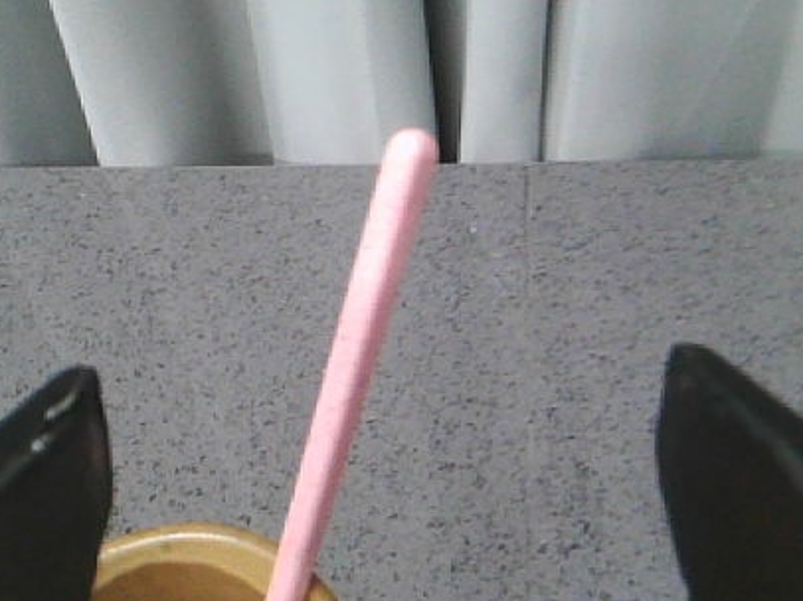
How far laterally do the gripper fingers have to travel to be aligned with the cup? Just about 1.8 inches to the left.
Ignoring left-right and up-down, how far ahead of the fingers along the tool axis is the cup? The cup: 2.4 inches.
